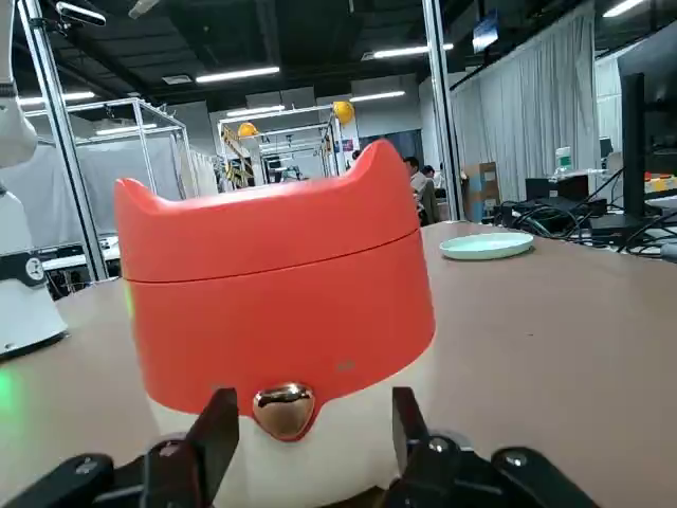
**Does the hand's line of travel pass the gold latch button at a distance of 3cm or less? (Y/N)**
Y

**Along the approach vector, what's the offset from the TCP to the gold latch button?**
1.8cm

